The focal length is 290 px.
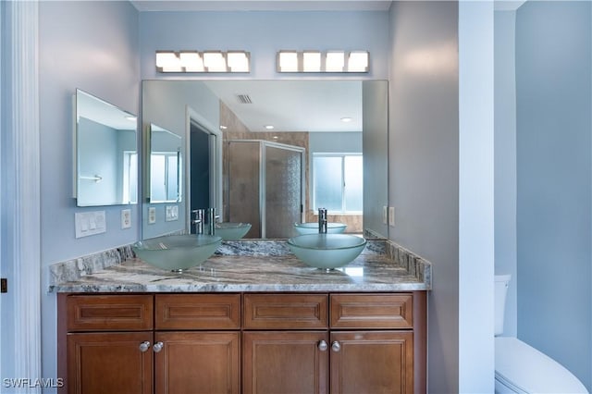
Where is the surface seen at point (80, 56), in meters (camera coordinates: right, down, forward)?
(-1.06, -0.69, 1.42)

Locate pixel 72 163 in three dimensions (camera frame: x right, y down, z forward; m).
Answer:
(-1.06, -0.16, 1.38)

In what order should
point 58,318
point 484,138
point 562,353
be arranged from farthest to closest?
point 562,353
point 58,318
point 484,138

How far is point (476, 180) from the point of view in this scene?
1057 mm

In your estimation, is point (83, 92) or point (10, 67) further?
point (83, 92)

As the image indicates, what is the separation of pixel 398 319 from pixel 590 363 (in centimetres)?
121

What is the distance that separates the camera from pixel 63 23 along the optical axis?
4.37 ft

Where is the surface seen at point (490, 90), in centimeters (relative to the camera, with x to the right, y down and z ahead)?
(71, -39, 105)

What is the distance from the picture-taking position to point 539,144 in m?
1.78

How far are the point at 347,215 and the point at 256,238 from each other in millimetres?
631

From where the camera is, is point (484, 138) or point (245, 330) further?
point (245, 330)

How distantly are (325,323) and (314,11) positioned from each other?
1.85 m

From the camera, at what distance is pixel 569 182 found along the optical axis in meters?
1.66

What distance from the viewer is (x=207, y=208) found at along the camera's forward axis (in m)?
1.94

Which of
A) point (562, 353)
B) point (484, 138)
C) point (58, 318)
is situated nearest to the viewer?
point (484, 138)

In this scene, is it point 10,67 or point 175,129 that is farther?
point 175,129

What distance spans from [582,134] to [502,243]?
29.4 inches

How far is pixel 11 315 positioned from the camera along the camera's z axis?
3.83 feet

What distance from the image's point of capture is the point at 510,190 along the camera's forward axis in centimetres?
187

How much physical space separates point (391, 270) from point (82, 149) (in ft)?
5.49

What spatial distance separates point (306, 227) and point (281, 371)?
0.87 metres

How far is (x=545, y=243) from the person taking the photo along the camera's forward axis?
175 centimetres

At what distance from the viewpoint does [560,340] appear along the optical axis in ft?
5.62
